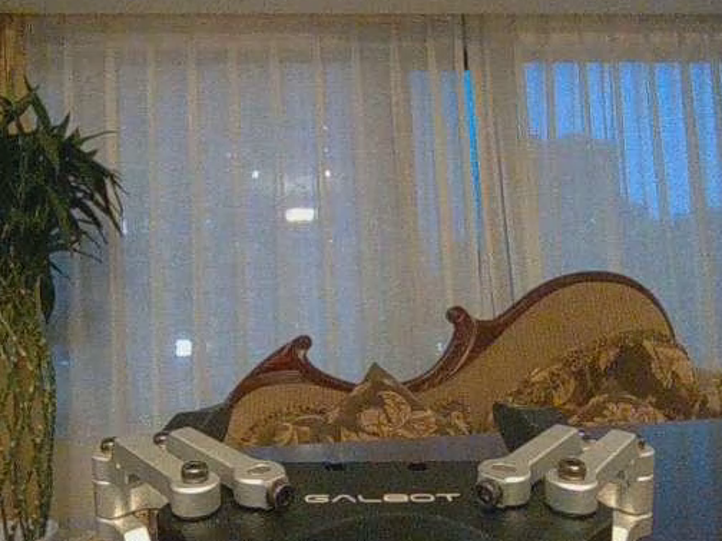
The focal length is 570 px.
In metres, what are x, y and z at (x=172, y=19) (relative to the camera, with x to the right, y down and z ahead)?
(-0.888, -1.184, 2.632)

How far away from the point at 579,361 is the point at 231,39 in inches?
82.04

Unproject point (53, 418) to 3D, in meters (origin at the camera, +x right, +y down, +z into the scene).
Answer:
(-1.031, 0.498, 1.827)

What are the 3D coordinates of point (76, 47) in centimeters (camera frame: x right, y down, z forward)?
(-131.8, -103.3, 256.2)

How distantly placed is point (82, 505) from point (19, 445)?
0.680 m

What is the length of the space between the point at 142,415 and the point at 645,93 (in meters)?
2.926

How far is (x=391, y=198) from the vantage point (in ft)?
8.963

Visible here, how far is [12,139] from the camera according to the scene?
1683 millimetres

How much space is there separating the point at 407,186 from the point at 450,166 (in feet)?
0.771

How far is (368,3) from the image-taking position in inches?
97.57

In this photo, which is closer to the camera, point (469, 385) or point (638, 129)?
point (469, 385)

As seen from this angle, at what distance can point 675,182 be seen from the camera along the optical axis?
115.29 inches

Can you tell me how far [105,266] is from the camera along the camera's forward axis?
8.223 feet

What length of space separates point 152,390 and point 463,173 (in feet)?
5.829

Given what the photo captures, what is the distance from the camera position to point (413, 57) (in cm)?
277.2

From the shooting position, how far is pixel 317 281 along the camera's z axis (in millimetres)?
2670

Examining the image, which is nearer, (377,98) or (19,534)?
(19,534)

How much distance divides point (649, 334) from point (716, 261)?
133.9cm

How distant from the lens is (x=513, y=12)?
2.630m

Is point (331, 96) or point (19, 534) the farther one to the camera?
point (331, 96)

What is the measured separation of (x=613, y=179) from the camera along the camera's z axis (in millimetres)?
2895
